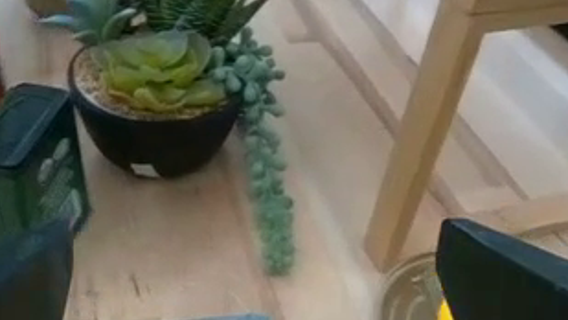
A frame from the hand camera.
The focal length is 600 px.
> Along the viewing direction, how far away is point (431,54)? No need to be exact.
About 25 cm.
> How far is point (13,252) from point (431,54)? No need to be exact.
About 20 cm.
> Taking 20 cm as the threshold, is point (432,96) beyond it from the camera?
Yes.
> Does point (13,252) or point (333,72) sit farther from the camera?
Point (333,72).
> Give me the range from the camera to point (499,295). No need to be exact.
About 9 cm.
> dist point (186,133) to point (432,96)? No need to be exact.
About 13 cm.
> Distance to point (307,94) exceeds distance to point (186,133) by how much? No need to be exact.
About 11 cm.
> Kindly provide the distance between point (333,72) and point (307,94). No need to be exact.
About 4 cm.
